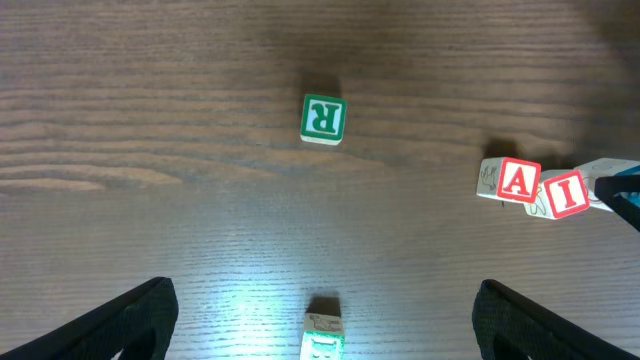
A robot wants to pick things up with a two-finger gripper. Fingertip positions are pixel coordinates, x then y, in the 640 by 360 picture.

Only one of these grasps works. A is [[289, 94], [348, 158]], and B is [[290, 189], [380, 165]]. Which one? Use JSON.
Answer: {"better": "A", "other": "misses"}

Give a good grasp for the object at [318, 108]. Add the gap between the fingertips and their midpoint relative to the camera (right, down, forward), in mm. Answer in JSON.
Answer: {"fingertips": [[289, 116], [355, 129]], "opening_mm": 52, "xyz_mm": [0, -44, 250]}

